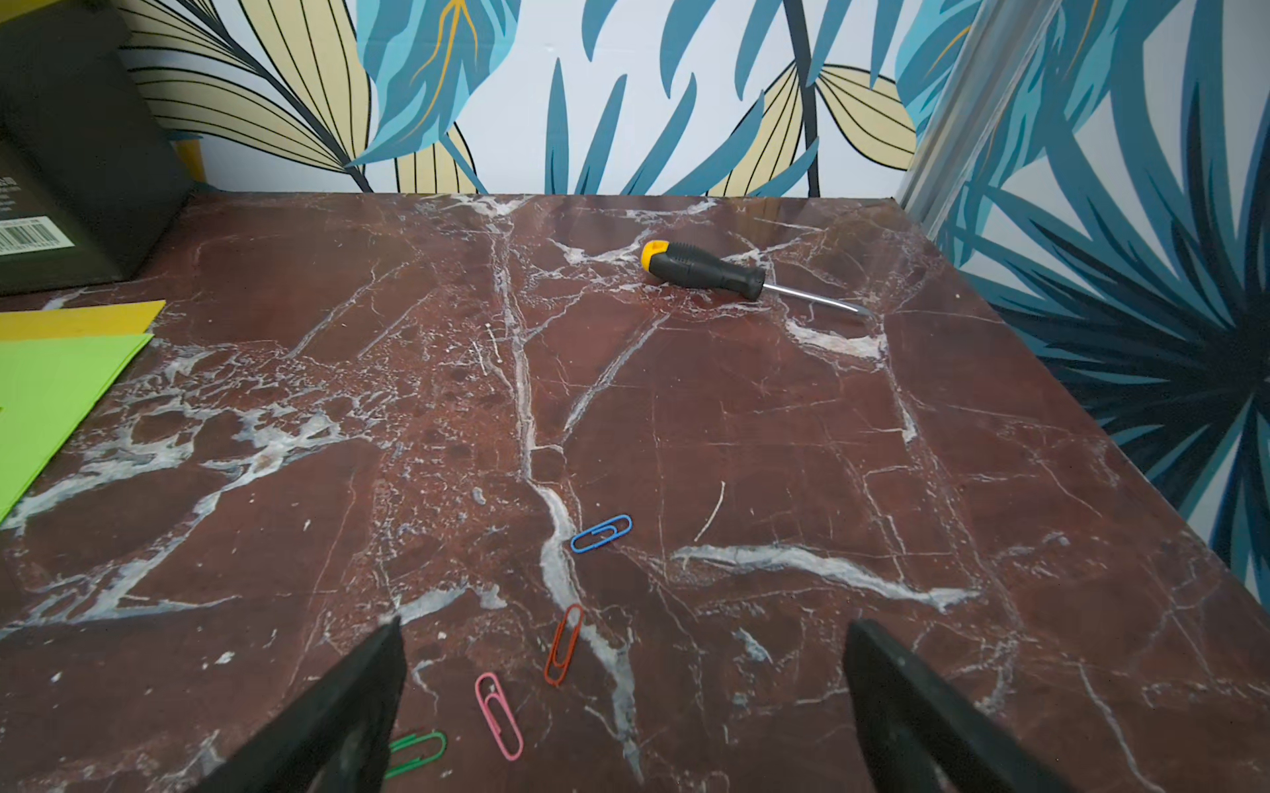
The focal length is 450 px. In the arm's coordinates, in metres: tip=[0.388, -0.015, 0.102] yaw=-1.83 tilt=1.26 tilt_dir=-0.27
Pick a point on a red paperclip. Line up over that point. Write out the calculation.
Red paperclip: pixel (496, 695)
Where the gripper would land: (614, 735)
Offset right in the image ≈ -0.044 m
Offset up in the image ≈ 0.010 m
Image right, in the arm's axes = (cos(yaw), sin(yaw)) = (cos(-1.83), sin(-1.83)) = (-0.256, -0.967)
Image up, in the arm's axes = (-sin(yaw), cos(yaw)) = (0.967, -0.256)
Move = offset right · image right + offset up · image up = -0.044 · (-0.256, -0.967) + 0.010 · (0.967, -0.256) = (0.021, 0.040) m
Target = tip + move = (0.388, -0.015) + (0.021, 0.040) = (0.409, 0.025) m
Length of the move = √(0.021² + 0.040²) = 0.045 m
Lined up before moving (within 0.02 m)? 0.045 ≥ 0.02, so no
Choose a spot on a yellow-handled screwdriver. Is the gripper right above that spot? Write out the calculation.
Yellow-handled screwdriver: pixel (677, 262)
Where the gripper would land: (614, 735)
Offset right in the image ≈ 0.035 m
Offset up in the image ≈ 0.249 m
Image right, in the arm's axes = (cos(yaw), sin(yaw)) = (cos(-1.83), sin(-1.83)) = (-0.256, -0.967)
Image up, in the arm's axes = (-sin(yaw), cos(yaw)) = (0.967, -0.256)
Move = offset right · image right + offset up · image up = 0.035 · (-0.256, -0.967) + 0.249 · (0.967, -0.256) = (0.232, -0.098) m
Target = tip + move = (0.388, -0.015) + (0.232, -0.098) = (0.620, -0.113) m
Length of the move = √(0.232² + (-0.098)²) = 0.252 m
Lined up (within 0.02 m)? 0.252 ≥ 0.02, so no
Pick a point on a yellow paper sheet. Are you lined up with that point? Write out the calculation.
Yellow paper sheet: pixel (103, 320)
Where the gripper would land: (614, 735)
Offset right in the image ≈ -0.333 m
Offset up in the image ≈ 0.195 m
Image right, in the arm's axes = (cos(yaw), sin(yaw)) = (cos(-1.83), sin(-1.83)) = (-0.256, -0.967)
Image up, in the arm's axes = (-sin(yaw), cos(yaw)) = (0.967, -0.256)
Move = offset right · image right + offset up · image up = -0.333 · (-0.256, -0.967) + 0.195 · (0.967, -0.256) = (0.274, 0.272) m
Target = tip + move = (0.388, -0.015) + (0.274, 0.272) = (0.662, 0.257) m
Length of the move = √(0.274² + 0.272²) = 0.386 m
Lined up (within 0.02 m)? 0.386 ≥ 0.02, so no
